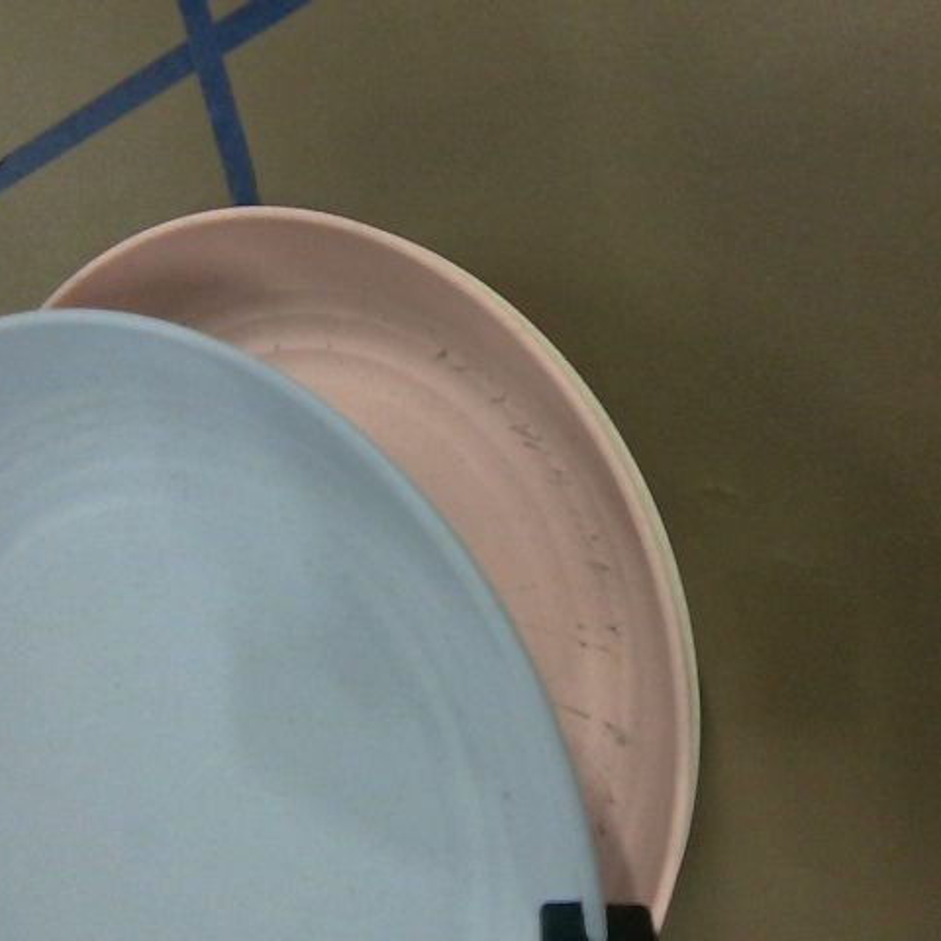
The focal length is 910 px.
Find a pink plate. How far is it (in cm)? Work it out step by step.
Location: (369, 318)
Edge pixels: (196, 216), (697, 746)
Apparent span = √((697 − 196)² + (746 − 216)²) = 729 px
True span ≈ 16.7 cm
Distance = focal length × true span ÷ apparent span = 910 × 16.7 ÷ 729 = 20.8 cm
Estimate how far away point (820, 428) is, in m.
0.201
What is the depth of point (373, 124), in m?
0.241
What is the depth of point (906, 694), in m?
0.198
